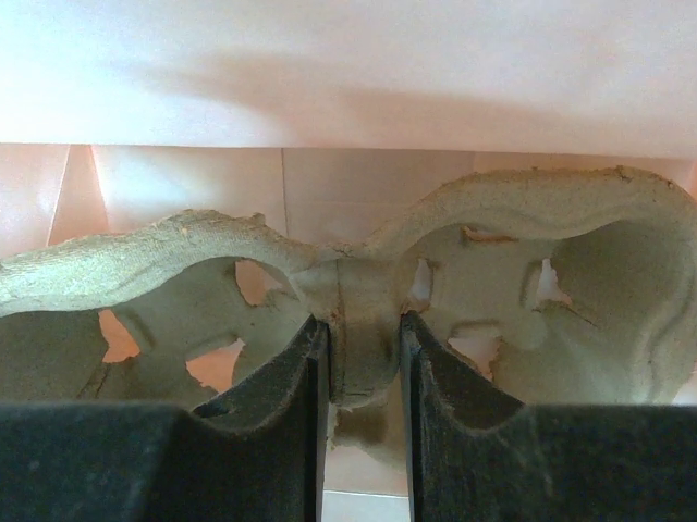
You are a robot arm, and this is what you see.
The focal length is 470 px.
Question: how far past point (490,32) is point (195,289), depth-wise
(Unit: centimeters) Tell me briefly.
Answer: 3.3 centimeters, approximately.

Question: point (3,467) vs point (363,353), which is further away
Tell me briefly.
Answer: Probably point (363,353).

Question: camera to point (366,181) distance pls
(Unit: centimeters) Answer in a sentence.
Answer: The depth is 18.3 centimeters.

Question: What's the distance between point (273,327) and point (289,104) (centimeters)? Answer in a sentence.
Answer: I'd say 7.9 centimeters.

